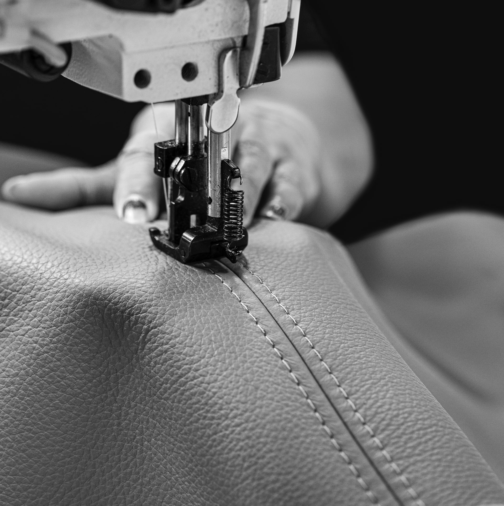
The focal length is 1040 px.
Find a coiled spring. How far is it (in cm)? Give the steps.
Position in the image: (232, 218)
Endpoints: (230, 178), (232, 260)
Span in pixels = sqrt((232 - 230)^2 + (260 - 178)^2) = 82 px
True span: about 2.9 cm
Distance = focal length * true span / span in pixels = 1040 * 2.9 / 82 = 36.8 cm
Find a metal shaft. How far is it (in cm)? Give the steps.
Position in the image: (215, 169)
Endpoints: (213, 216), (220, 134)
Span in pixels = sqrt((220 - 213)^2 + (216 - 134)^2) = 82 px
True span: about 2.9 cm
Distance = focal length * true span / span in pixels = 1040 * 2.9 / 82 = 36.8 cm
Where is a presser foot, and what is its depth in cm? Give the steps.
Position in the image: (198, 244)
Endpoints: (153, 242), (245, 246)
Span in pixels = sqrt((245 - 153)^2 + (246 - 242)^2) = 92 px
True span: about 3.3 cm
Distance = focal length * true span / span in pixels = 1040 * 3.3 / 92 = 37.3 cm
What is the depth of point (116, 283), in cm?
35.6
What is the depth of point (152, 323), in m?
0.344
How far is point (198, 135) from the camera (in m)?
0.367
